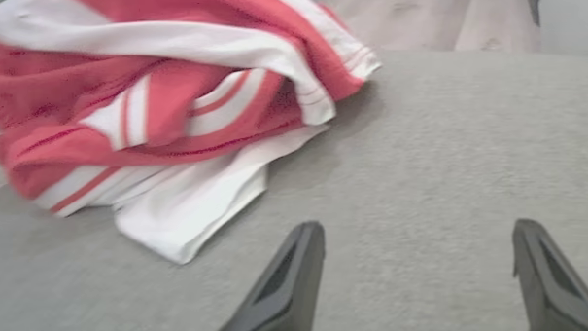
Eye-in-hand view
1. Work out how far pixel column 22, row 140 is from the camera's viewpoint.
Around 0.265 m.
2. the depth at pixel column 535, row 89?
Around 0.306 m.
3. Judge whether pixel column 106, row 55 lies more than 0.47 m away from the camera.
No.
4. camera to the garment at column 155, row 80 distance pls
Around 0.266 m.
5. I'm trying to tell which is farther from the camera, pixel column 489, row 85 or pixel column 586, row 225.
Pixel column 489, row 85.
6. What's the camera depth reading for pixel column 264, row 206?
Around 0.243 m.
7. does pixel column 57, row 139 sit further than 0.4 m away from the lens
No.
